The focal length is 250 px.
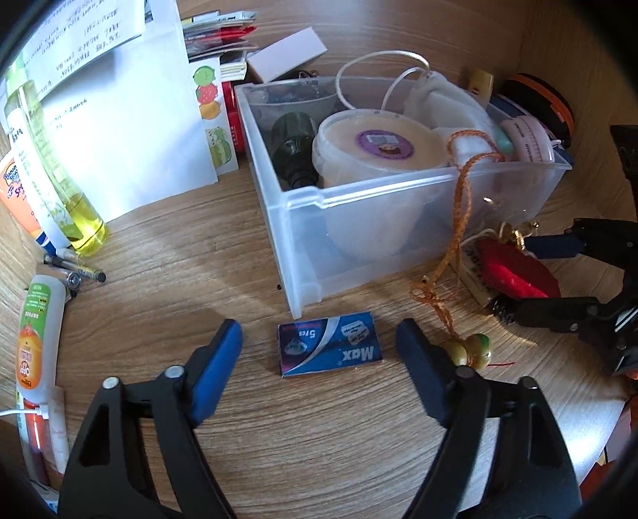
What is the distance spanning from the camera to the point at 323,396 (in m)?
0.103

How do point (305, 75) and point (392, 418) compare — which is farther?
point (305, 75)

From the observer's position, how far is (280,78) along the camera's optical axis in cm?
19.1

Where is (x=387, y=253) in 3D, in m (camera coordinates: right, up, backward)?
(0.034, 0.003, -0.118)

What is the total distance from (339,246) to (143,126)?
18.0cm

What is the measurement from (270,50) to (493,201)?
223 mm

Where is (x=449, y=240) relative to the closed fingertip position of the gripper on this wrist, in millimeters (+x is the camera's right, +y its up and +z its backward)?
(79, 47, -4)

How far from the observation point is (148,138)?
14.4cm

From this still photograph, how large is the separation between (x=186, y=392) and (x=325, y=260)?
0.072 meters

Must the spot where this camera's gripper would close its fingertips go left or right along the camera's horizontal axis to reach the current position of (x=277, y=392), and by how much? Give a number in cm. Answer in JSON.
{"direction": "left", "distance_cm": 2.0}

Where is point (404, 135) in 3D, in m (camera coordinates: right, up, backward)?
(0.045, 0.066, -0.113)

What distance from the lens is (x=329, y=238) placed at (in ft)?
0.285

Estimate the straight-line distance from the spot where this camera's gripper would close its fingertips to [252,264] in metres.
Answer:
0.055

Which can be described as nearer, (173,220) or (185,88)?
(185,88)

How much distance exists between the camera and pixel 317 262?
0.321ft

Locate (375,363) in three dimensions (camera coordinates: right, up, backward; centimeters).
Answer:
(2.7, -4.9, -10.8)

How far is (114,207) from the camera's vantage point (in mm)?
171

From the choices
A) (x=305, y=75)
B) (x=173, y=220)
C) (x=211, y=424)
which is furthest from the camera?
(x=305, y=75)

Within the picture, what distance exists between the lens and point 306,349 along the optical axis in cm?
11.0

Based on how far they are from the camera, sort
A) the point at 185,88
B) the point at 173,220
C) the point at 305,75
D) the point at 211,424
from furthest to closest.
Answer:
the point at 305,75
the point at 173,220
the point at 185,88
the point at 211,424

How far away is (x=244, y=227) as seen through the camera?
6.56 inches

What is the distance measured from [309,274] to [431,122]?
10.4 centimetres

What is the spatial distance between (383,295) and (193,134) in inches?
7.29

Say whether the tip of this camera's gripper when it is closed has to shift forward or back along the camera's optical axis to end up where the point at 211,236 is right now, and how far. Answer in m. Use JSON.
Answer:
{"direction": "forward", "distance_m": 0.031}

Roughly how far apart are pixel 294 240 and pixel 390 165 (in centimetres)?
5.4

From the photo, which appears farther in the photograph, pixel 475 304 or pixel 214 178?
pixel 214 178

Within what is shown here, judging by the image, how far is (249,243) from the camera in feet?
0.518
